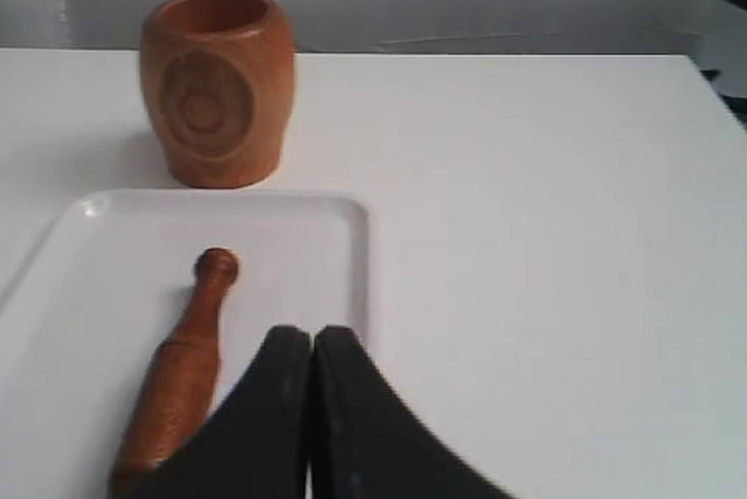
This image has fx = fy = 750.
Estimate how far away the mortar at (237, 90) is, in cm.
51.0
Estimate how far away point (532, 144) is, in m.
0.590
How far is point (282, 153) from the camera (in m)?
0.582
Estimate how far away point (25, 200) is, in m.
0.527
